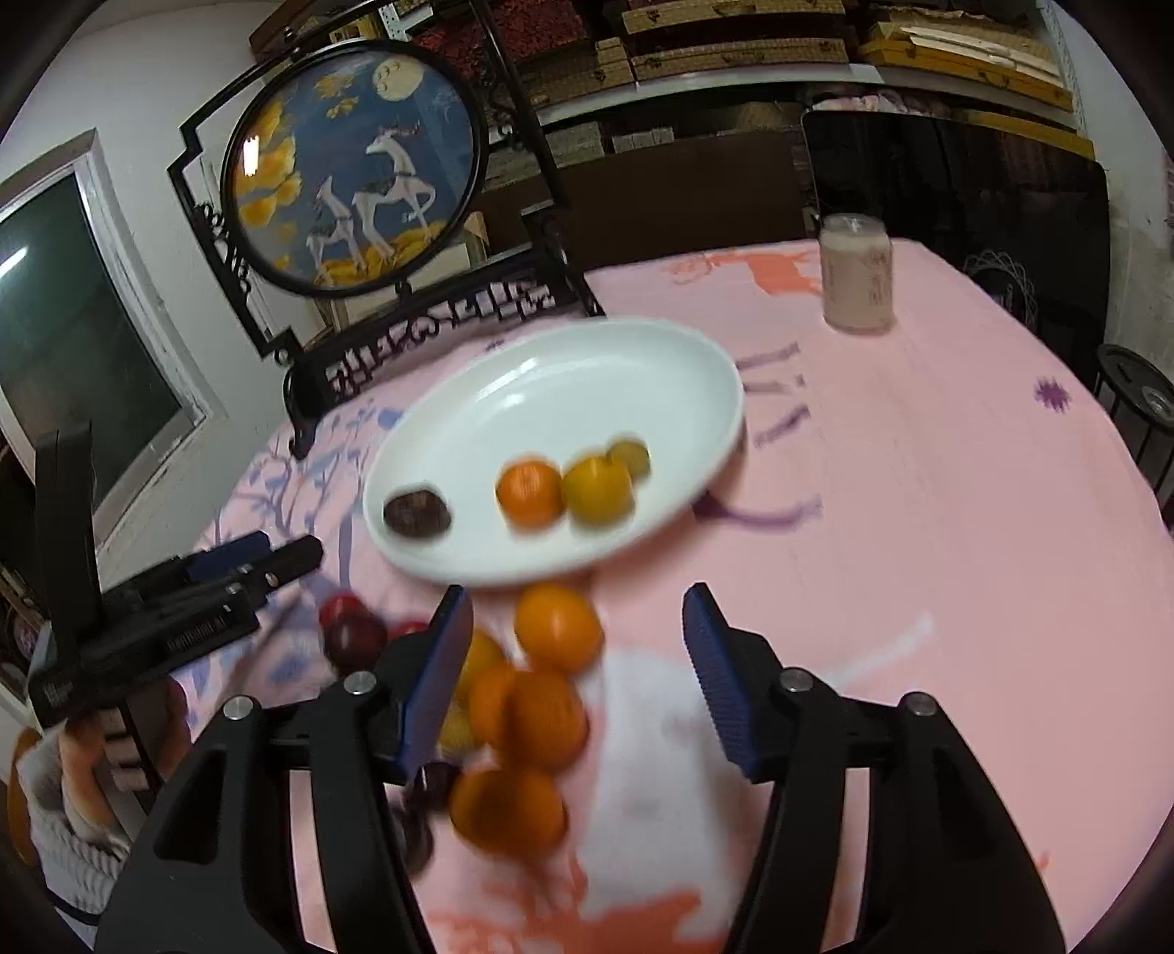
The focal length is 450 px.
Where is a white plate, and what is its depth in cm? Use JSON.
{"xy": [587, 382], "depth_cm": 35.0}
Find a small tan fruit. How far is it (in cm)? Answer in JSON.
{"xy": [630, 456], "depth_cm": 24.0}
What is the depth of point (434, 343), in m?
0.55
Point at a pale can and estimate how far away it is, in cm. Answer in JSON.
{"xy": [857, 273], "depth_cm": 27.5}
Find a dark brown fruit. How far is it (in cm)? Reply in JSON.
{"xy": [416, 511], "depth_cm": 25.7}
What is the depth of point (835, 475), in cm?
21.9
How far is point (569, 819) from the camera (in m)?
0.14
